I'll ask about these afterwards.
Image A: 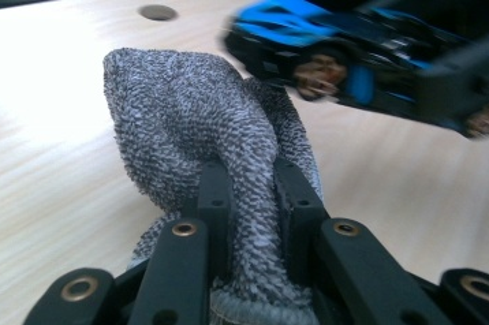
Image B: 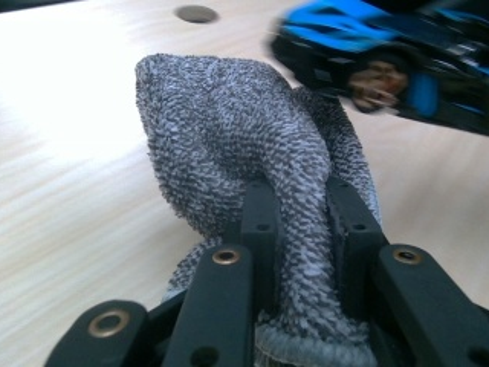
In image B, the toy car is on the right.
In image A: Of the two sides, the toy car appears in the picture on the right.
